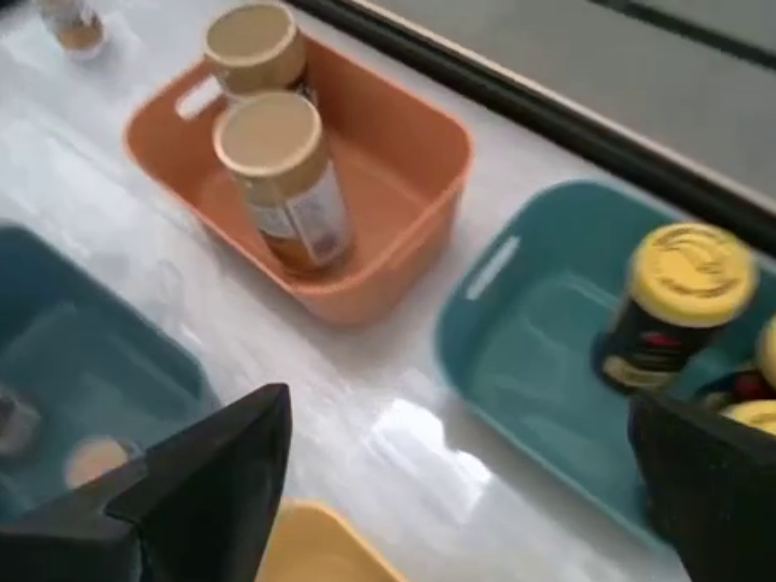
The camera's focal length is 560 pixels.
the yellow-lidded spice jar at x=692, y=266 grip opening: 1.9 inches
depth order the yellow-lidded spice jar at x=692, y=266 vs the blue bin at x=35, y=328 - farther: The blue bin
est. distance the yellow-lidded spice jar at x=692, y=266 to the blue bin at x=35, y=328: 16.0 inches
